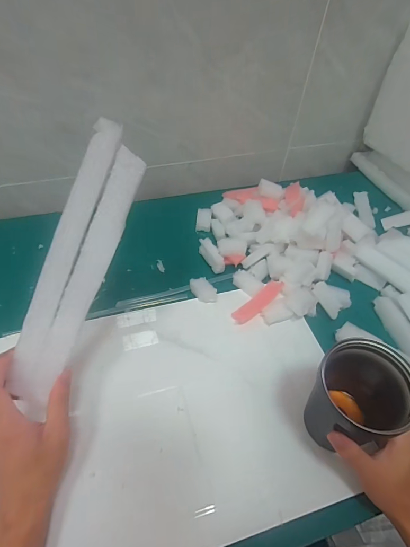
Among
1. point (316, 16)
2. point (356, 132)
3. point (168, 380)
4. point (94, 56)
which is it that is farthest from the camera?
point (356, 132)

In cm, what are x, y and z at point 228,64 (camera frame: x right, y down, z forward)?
(4.2, -37.7, 59.4)

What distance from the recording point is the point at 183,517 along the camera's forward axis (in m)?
0.344

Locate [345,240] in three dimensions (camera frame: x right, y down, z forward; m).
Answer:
(0.243, -0.057, 0.569)

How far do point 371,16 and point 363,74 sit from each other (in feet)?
0.333

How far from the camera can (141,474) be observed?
0.364 m

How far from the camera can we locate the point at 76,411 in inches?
15.51

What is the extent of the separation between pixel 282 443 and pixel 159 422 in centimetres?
14.8

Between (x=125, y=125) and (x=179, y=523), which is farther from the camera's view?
(x=125, y=125)

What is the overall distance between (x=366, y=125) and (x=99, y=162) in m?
0.690

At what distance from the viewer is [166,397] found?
41.8 cm

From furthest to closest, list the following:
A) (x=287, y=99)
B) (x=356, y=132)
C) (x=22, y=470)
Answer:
(x=356, y=132), (x=287, y=99), (x=22, y=470)

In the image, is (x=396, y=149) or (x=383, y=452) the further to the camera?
(x=396, y=149)

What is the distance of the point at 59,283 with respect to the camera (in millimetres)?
307

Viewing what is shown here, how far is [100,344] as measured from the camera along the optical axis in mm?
450

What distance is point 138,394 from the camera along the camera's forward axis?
0.415m

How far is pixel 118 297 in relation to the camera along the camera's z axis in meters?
0.524

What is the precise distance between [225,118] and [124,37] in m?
0.237

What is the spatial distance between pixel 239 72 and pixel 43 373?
598 millimetres

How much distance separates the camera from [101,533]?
33.0cm

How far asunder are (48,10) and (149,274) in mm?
407

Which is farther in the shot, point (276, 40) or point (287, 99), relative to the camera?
point (287, 99)

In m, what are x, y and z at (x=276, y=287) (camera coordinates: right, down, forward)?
(0.113, 0.022, 0.522)
